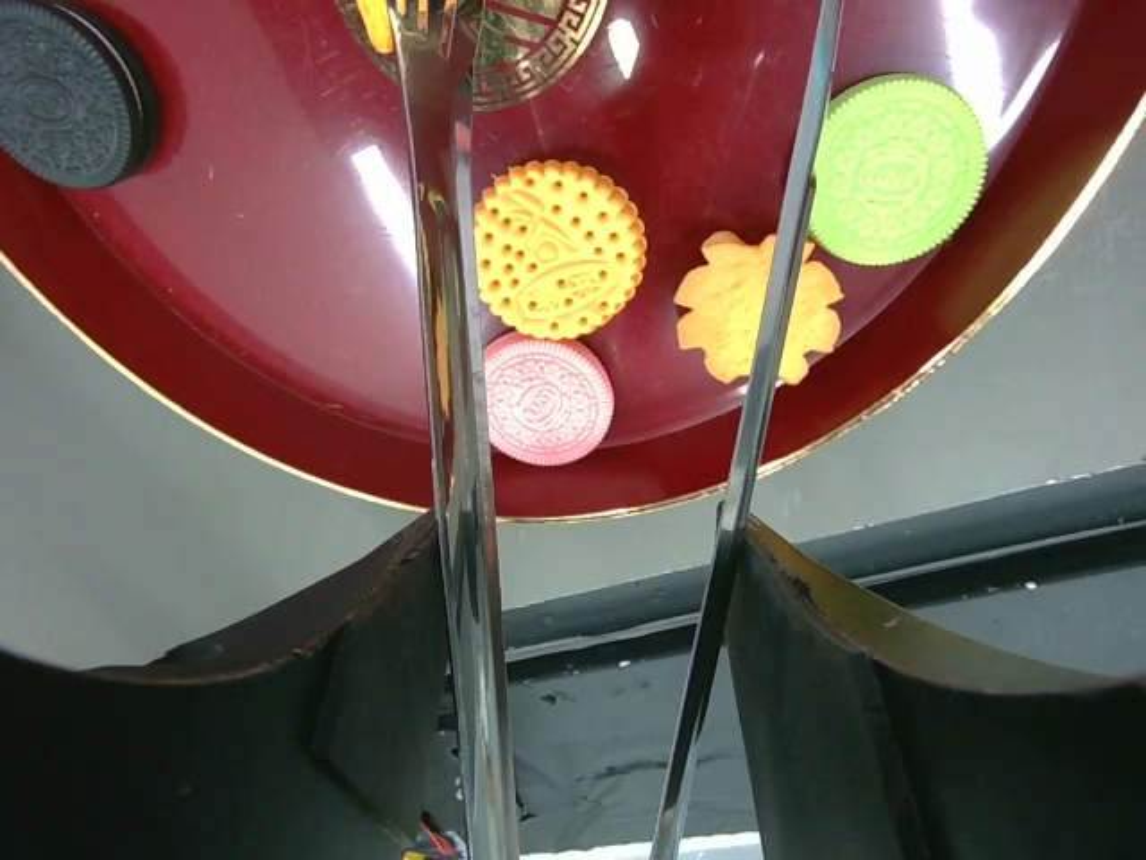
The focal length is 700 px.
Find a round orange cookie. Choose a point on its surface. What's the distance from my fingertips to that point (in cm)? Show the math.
Where the fingertips would meet: pixel (586, 521), depth ≈ 14.9 cm
Round orange cookie: pixel (559, 248), depth ≈ 18.4 cm
Forward = object depth − fingertip depth = 18.4 − 14.9 = 3.5 cm
Right of the fingertips ≈ -0.7 cm
Down from the fingertips ≈ -6.7 cm
Distance = √(forward² + right² + down²) = √(3.5² + (-0.7)² + (-6.7)²) = 7.6 cm
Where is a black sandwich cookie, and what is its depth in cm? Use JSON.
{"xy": [72, 92], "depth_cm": 17.7}
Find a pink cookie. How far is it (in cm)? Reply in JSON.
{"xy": [547, 400], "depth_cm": 21.3}
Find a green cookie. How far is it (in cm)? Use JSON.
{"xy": [896, 171], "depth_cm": 16.8}
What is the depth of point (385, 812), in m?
0.096
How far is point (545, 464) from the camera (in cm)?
22.5
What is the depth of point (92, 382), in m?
0.245
